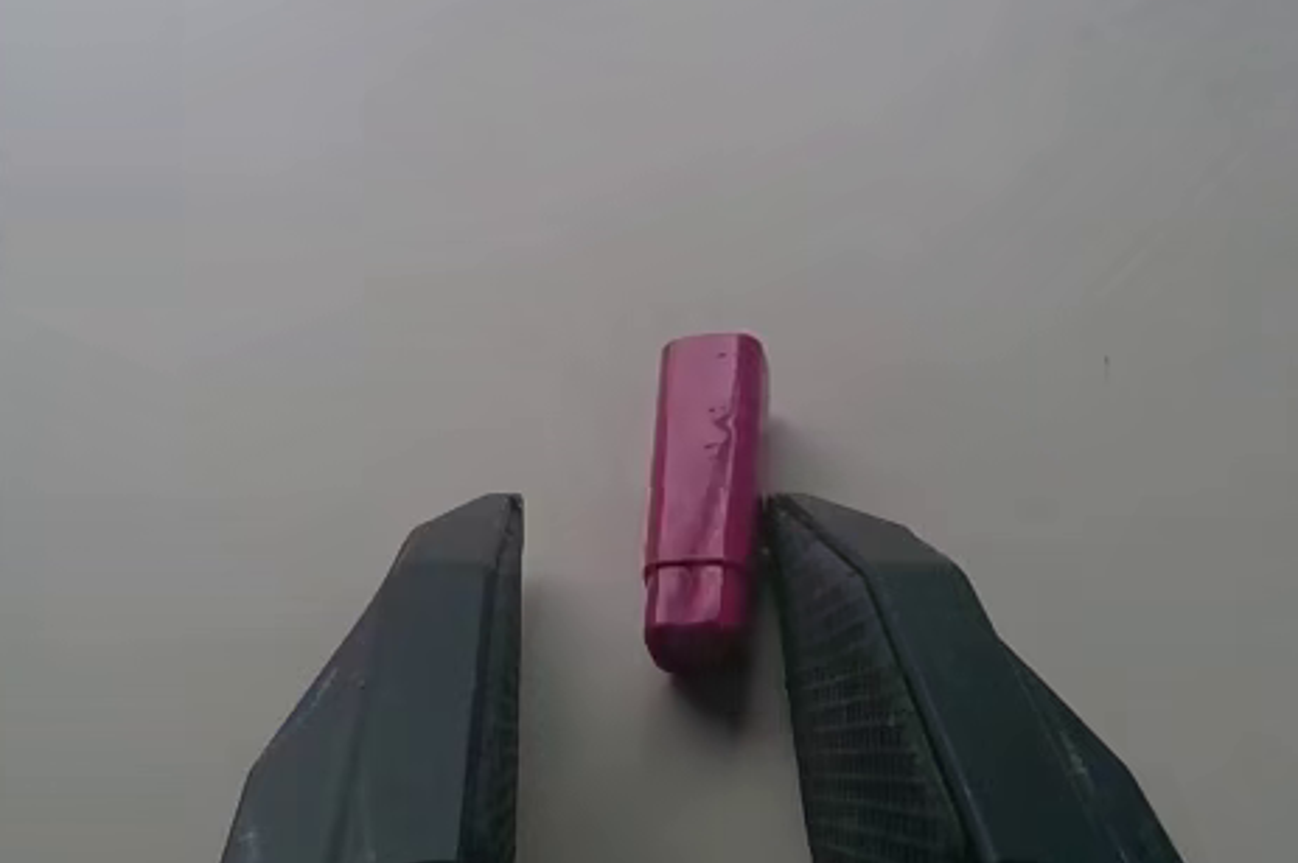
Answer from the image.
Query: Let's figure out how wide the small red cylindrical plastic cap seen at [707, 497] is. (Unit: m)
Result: 0.010 metres.
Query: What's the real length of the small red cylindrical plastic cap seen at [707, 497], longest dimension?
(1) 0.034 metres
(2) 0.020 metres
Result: (1)
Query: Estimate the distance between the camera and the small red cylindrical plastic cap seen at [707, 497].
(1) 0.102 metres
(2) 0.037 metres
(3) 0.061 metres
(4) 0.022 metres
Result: (1)
